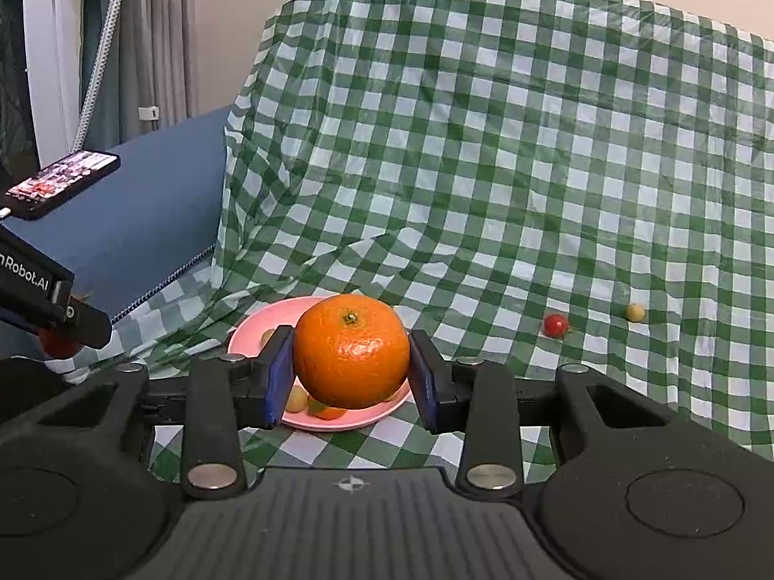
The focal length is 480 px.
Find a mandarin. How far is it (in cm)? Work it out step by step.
Position in the image: (351, 349)
Edge pixels: (294, 351), (410, 351)
Apparent span = 410 − 294 = 116 px
Physical span ≈ 3.2 cm
Distance = focal length × physical span ÷ apparent span = 480 × 3.2 ÷ 116 = 13.2 cm
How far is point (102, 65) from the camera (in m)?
0.82
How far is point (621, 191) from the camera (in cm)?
66.9
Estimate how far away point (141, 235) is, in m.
0.50
